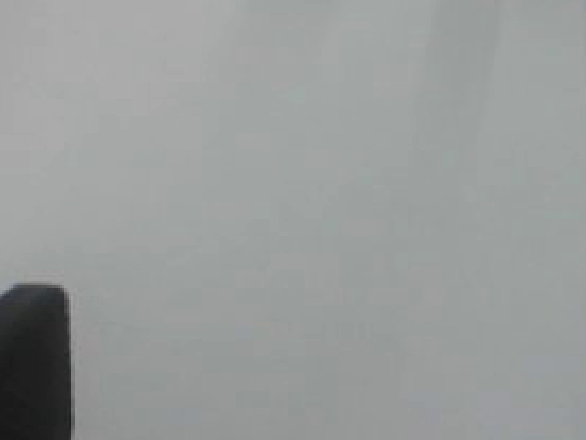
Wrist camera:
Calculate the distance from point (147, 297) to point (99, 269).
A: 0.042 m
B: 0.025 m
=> B
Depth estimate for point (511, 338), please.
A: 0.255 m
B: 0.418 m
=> B
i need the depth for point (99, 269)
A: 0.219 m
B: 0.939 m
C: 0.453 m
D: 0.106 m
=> C
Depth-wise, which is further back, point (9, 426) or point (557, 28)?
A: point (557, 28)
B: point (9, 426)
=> A
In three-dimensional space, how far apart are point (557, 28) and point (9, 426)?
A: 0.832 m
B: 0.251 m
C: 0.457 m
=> C
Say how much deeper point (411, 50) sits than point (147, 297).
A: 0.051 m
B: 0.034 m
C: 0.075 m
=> C
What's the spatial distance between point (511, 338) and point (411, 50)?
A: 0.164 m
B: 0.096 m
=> A
